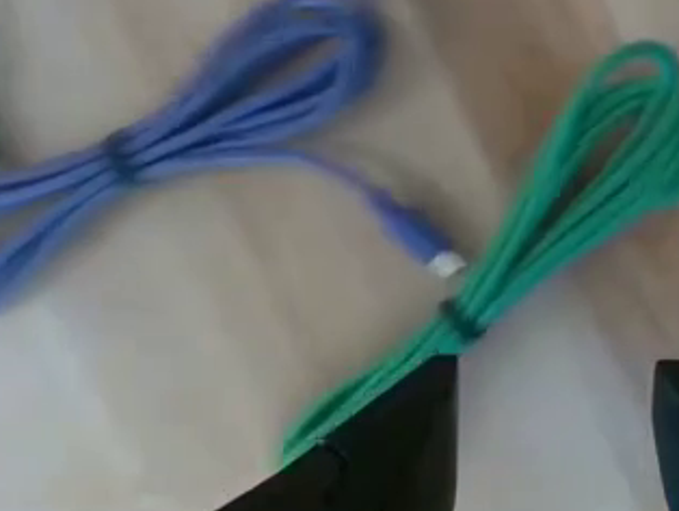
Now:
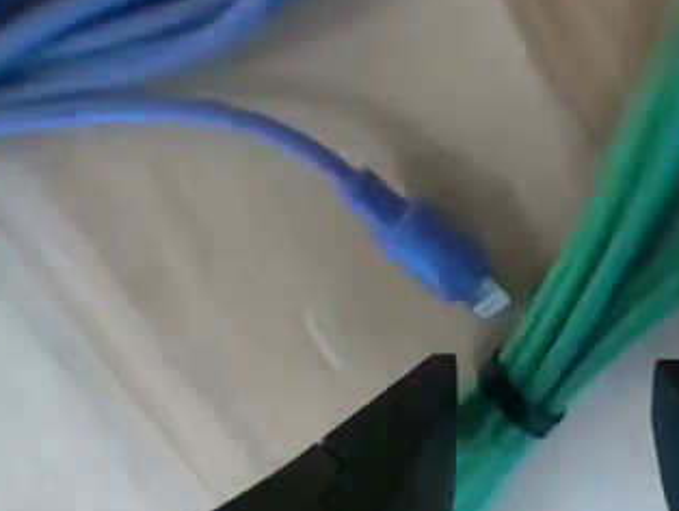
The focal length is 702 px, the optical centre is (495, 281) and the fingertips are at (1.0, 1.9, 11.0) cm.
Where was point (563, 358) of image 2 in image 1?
[490, 286]
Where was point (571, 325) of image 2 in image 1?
[498, 266]
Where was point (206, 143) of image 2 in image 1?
[297, 176]
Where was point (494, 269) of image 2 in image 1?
[450, 245]
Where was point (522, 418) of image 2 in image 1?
[461, 328]
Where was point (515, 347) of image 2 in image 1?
[462, 288]
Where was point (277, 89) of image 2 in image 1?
[337, 148]
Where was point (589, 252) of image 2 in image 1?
[514, 216]
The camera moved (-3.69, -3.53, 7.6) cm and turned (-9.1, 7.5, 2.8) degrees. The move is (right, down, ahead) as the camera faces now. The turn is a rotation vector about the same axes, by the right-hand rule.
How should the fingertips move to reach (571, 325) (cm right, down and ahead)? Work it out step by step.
In image 1: (498, 266)
Lens distortion: small
Without the rotation = (498, 266) rotated by (9.1, -7.5, -2.8) degrees = (401, 155)
Disparity in x = 401 - 571 = -170 px
Pixels from centre = 401 - 495 = -94 px
Depth = (focal length * move right - pixels from centre * move ahead) / disparity = (702 * (-3.69) - (-94) * 7.6) / (-170) = (-2590.38 - (-714.4)) / (-170) = -1875.98 / (-170) = 11.0 cm
Right of the camera = (x - centre x) * depth / focal length = (571 - 495) * 11.0 / 702 = 1.2 cm
Down from the camera = (y - centre y) * depth / focal length = (325 - 281) * 11.0 / 702 = 0.7 cm
Offset = (right, down, depth) - fingertips = (1.2, 0.7, 11.0) - (1.0, 1.9, 11.0) = (0.2, -1.2, 0.0) cm
Between the fingers? maybe
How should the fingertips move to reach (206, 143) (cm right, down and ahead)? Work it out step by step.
In image 1: (297, 176)
Lens distortion: small
Without the rotation = (297, 176) rotated by (9.1, -7.5, -2.8) degrees = (175, 63)
Disparity in y = 63 - 143 = -80 px
Pixels from centre = 63 - 281 = -218 px
Depth = (focal length * move down - pixels from centre * move ahead) / disparity = (702 * (-3.53) - (-218) * 7.6) / (-80) = (-2478.06 - (-1656.8)) / (-80) = -821.26 / (-80) = 10.3 cm
Right of the camera = (x - centre x) * depth / focal length = (206 - 495) * 10.3 / 702 = -4.2 cm
Down from the camera = (y - centre y) * depth / focal length = (143 - 281) * 10.3 / 702 = -2.0 cm
Offset = (right, down, depth) - fingertips = (-4.2, -2.0, 10.3) - (1.0, 1.9, 11.0) = (-5.2, -3.9, -0.7) cm
Between the fingers? no
